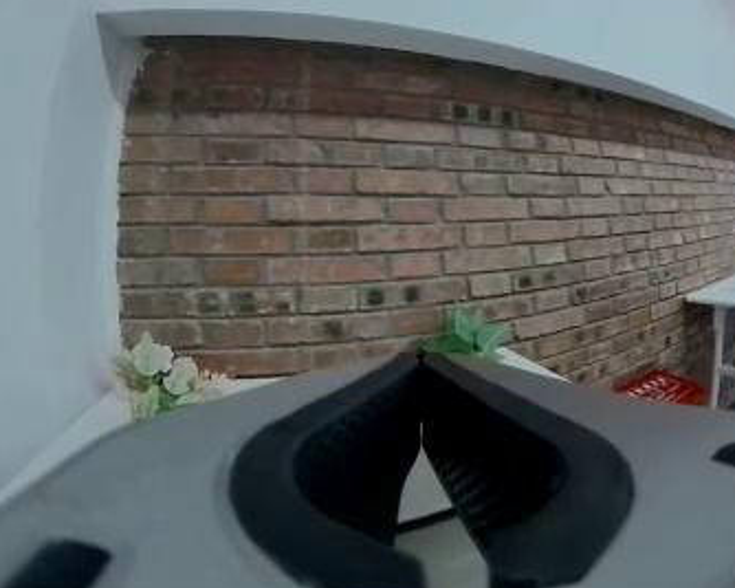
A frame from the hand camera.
[request] From where the camera sits, does pixel [344, 177] lie nearer than pixel [694, 166]?
[reply] Yes
[request] From where the camera sits, does pixel [370, 287] lie nearer than pixel [703, 166]?
[reply] Yes
[request] From where the camera sits, does pixel [111, 267] lie nearer than pixel [707, 324]?
[reply] Yes
[request] What distance separates pixel [575, 16] from the camera?
[reply] Around 520 millimetres
[request] Please compute the straight-line distance between pixel [707, 324] and pixel [703, 166].
[reply] Around 672 millimetres
